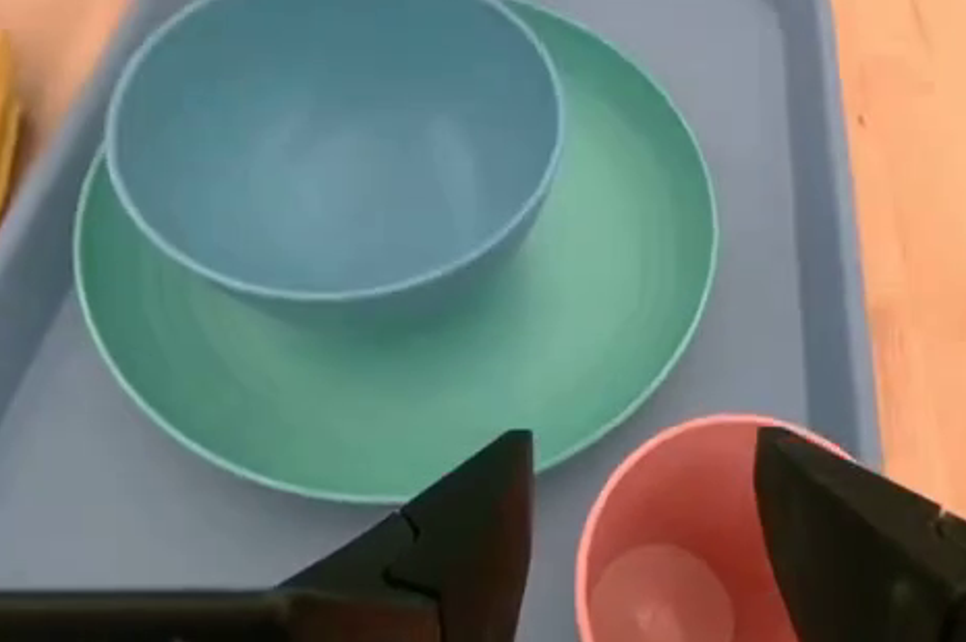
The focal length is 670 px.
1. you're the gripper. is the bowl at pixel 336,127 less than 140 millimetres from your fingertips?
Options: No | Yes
No
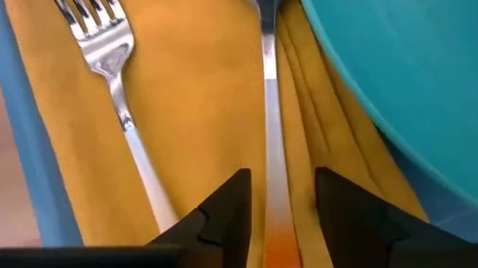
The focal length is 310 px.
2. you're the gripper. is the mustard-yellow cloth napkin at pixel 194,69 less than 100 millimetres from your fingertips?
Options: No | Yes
Yes
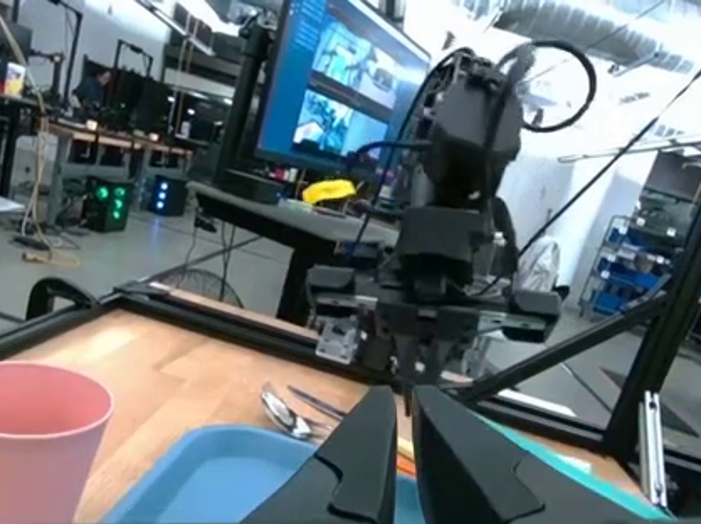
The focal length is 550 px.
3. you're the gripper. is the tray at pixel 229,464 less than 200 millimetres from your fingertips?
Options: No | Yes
No
